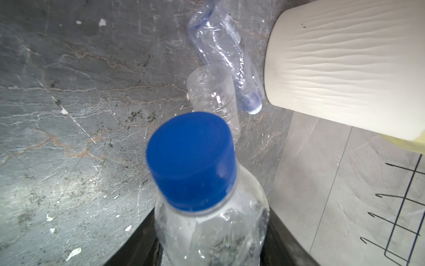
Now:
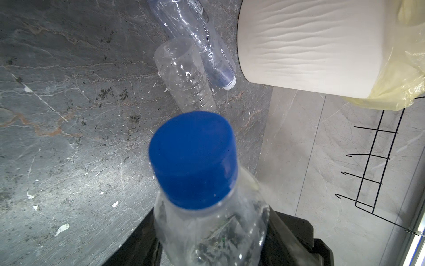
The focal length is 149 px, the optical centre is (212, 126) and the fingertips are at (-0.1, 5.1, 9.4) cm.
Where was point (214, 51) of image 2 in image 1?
[246, 79]
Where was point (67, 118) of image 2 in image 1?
[95, 140]
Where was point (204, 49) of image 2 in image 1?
[236, 76]
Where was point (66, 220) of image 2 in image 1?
[79, 243]
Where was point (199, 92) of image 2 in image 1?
[227, 120]
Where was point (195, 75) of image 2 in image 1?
[227, 104]
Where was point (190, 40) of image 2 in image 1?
[225, 68]
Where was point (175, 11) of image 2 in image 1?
[214, 40]
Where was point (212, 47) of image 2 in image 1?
[245, 75]
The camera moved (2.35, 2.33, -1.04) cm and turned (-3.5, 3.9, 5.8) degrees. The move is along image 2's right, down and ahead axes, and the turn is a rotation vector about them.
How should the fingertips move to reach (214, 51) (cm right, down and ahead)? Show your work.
Match in image 1: (246, 79)
Lens distortion: small
Corrected for the turn = (246, 79) rotated by (3.5, -3.9, -5.8) degrees = (231, 67)
Shift in x = 231 − 214 = 17 px
Pixels from centre = 231 − 212 = 19 px
Depth = (focal length × move right − pixels from centre × move ahead) ÷ shift = (149 × 2.35 − 19 × (-1.04)) ÷ 17 = (350.15 − (-19.76)) ÷ 17 = 369.91 ÷ 17 = 21.8 cm
Right of the camera ≈ 0.3 cm
Down from the camera ≈ -10.2 cm
Offset = (right, down, depth) − fingertips = (0.3, -10.2, 21.8) − (-0.1, 5.1, 9.4) = (0.4, -15.3, 12.4) cm
If I closed now, would that point be between the fingertips? no
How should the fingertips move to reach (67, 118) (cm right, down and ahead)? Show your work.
Match in image 1: (95, 140)
Lens distortion: small
Corrected for the turn = (95, 140) rotated by (3.5, -3.9, -5.8) degrees = (80, 144)
Shift in y = 144 − 118 = 26 px
Pixels from centre = 144 − 126 = 18 px
Depth = (focal length × move down − pixels from centre × move ahead) ÷ shift = (149 × 2.33 − 18 × (-1.04)) ÷ 26 = (347.17 − (-18.72)) ÷ 26 = 365.89 ÷ 26 = 14.1 cm
Right of the camera ≈ -13.8 cm
Down from the camera ≈ -0.6 cm
Offset = (right, down, depth) − fingertips = (-13.8, -0.6, 14.1) − (-0.1, 5.1, 9.4) = (-13.7, -5.7, 4.7) cm
If I closed now, would that point be between the fingertips? no
